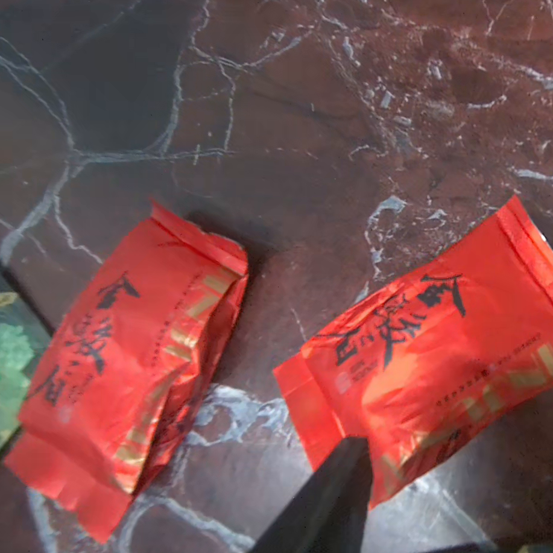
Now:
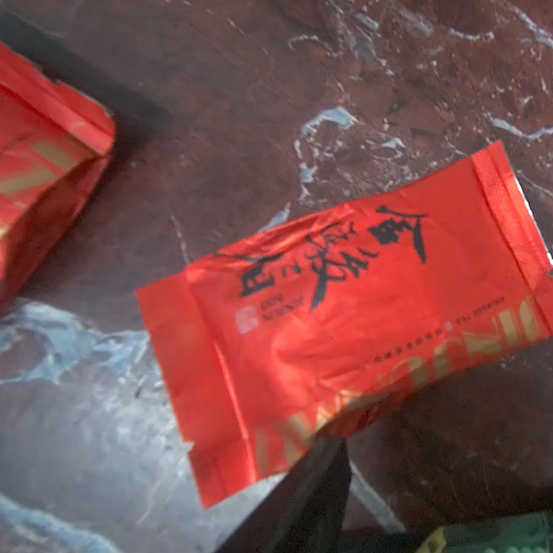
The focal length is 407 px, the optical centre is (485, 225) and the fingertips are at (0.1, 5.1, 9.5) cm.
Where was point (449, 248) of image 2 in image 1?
[485, 299]
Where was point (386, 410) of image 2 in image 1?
[462, 444]
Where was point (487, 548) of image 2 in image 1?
out of view
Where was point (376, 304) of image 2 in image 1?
[431, 357]
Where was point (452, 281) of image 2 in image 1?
[491, 328]
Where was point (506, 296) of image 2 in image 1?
[542, 332]
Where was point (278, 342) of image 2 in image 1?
[366, 397]
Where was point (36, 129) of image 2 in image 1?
[203, 268]
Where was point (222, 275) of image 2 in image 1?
[324, 350]
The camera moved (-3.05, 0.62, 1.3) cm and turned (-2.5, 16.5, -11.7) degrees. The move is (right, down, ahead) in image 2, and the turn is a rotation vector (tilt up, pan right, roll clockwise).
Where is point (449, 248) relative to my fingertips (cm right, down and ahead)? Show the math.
Match in image 1: (485, 299)
Lens distortion: small
Corrected for the turn = (485, 299) rotated by (2.5, -16.5, 11.7) degrees = (352, 270)
Parallax in x = 352 - 449 = -97 px
Pixels from centre = 352 - 485 = -133 px
Depth = (focal length · move right - pixels from centre · move ahead) / parallax = (407 · (-3.05) - (-133) · 1.3) / (-97) = (-1241.35 - (-172.9)) / (-97) = -1068.45 / (-97) = 11.0 cm
Right of the camera = (x - centre x) · depth / focal length = (449 - 485) · 11.0 / 407 = -1.0 cm
Down from the camera = (y - centre y) · depth / focal length = (248 - 225) · 11.0 / 407 = 0.6 cm
From the fingertips = (right, down, depth) - fingertips = (-1.0, 0.6, 11.0) - (0.1, 5.1, 9.5) = (-1.1, -4.5, 1.5) cm
Is that point where the fingertips would close? no
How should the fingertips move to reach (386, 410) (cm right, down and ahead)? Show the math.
Match in image 1: (462, 444)
Lens distortion: small
Corrected for the turn = (462, 444) rotated by (2.5, -16.5, 11.7) degrees = (296, 415)
Parallax in x = 296 - 386 = -90 px
Pixels from centre = 296 - 485 = -189 px
Depth = (focal length · move right - pixels from centre · move ahead) / parallax = (407 · (-3.05) - (-189) · 1.3) / (-90) = (-1241.35 - (-245.7)) / (-90) = -995.65 / (-90) = 11.1 cm
Right of the camera ≈ -2.7 cm
Down from the camera ≈ 4.7 cm
From the fingertips = (right, down, depth) - fingertips = (-2.7, 4.7, 11.1) - (0.1, 5.1, 9.5) = (-2.8, -0.4, 1.6) cm
Is that point where the fingertips would close? maybe
